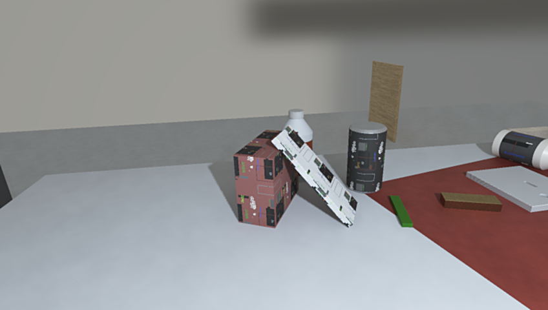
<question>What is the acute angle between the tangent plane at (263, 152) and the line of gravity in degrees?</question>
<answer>90</answer>
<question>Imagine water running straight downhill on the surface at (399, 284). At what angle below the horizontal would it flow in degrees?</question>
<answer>0</answer>
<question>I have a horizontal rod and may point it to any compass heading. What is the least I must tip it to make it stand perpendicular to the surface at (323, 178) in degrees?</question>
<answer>43</answer>
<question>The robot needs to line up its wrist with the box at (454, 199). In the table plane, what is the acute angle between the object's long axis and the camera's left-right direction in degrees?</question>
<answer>13</answer>
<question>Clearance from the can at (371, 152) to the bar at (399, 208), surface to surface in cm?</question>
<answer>2.8</answer>
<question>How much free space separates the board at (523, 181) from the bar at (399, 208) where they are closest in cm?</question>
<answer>18.0</answer>
